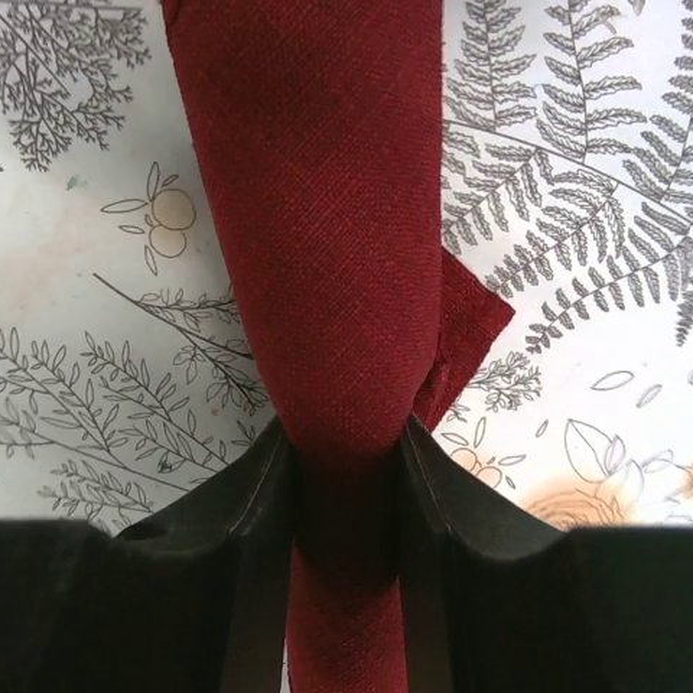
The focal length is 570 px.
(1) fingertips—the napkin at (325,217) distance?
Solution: 6.4 cm in a straight line.
